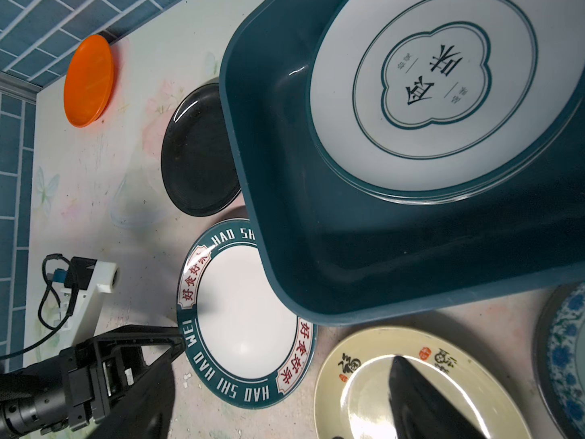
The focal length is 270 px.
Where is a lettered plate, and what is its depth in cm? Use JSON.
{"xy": [250, 342], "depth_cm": 29.8}
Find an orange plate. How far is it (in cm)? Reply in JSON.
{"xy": [92, 71], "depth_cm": 48.3}
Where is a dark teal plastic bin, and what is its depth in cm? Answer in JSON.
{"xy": [363, 258], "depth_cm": 24.3}
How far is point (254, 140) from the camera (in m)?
0.251
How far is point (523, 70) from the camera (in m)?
0.173
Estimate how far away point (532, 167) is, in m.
0.194
